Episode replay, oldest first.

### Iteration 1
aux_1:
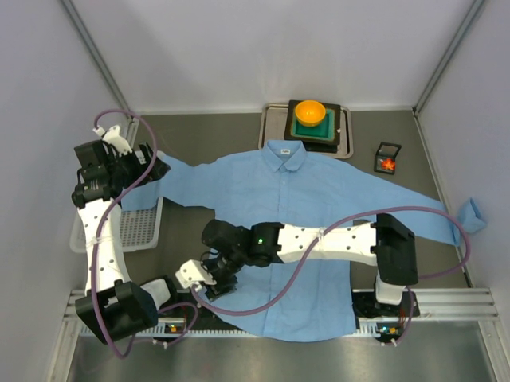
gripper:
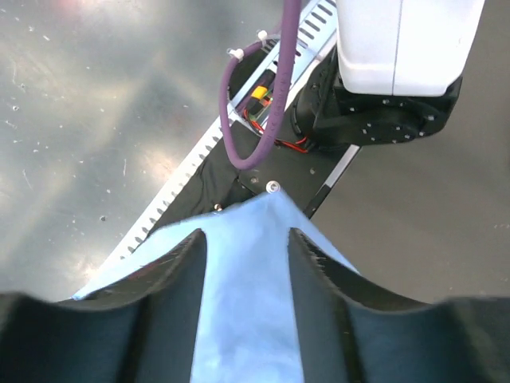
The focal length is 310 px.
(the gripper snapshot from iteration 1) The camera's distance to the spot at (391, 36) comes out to 13.4 centimeters.

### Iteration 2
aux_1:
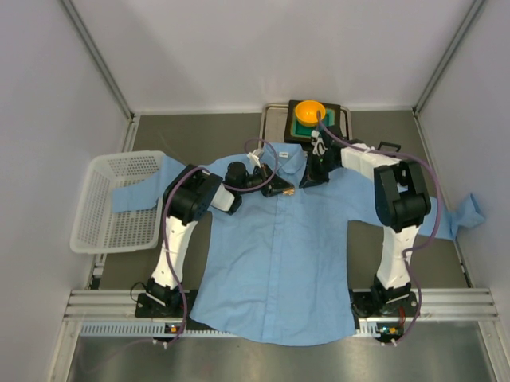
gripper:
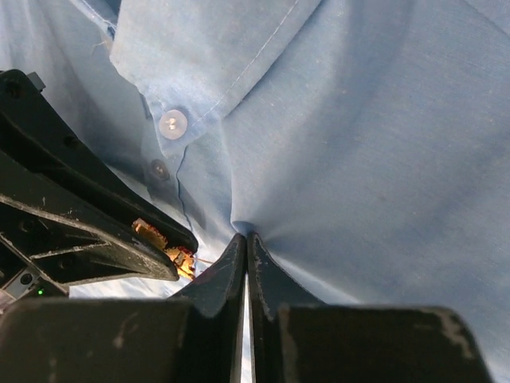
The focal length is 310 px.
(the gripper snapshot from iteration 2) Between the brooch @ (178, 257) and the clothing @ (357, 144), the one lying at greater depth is the brooch.
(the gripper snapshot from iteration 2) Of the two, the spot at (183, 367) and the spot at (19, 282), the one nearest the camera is the spot at (183, 367).
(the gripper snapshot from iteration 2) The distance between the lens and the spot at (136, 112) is 16.6 centimeters.
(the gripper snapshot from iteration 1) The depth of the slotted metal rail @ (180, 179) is 29.3 centimeters.
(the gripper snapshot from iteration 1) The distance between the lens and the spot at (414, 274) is 29.5 centimeters.
